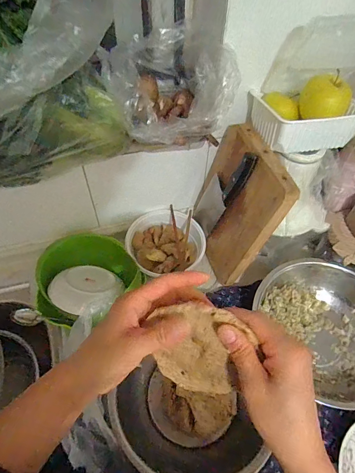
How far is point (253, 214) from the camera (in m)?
0.617
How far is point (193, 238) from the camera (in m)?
0.695
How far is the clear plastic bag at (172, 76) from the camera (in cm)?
54.0
